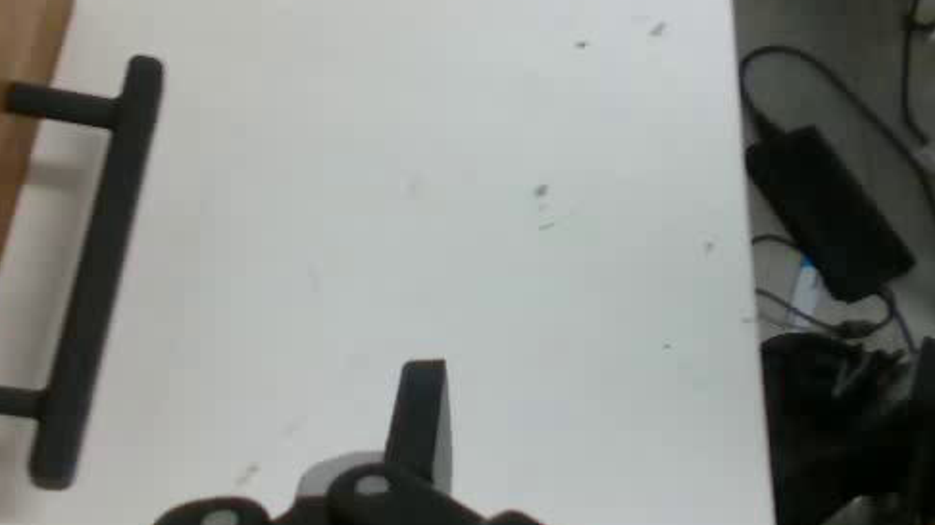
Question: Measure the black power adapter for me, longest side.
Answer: 23 cm.

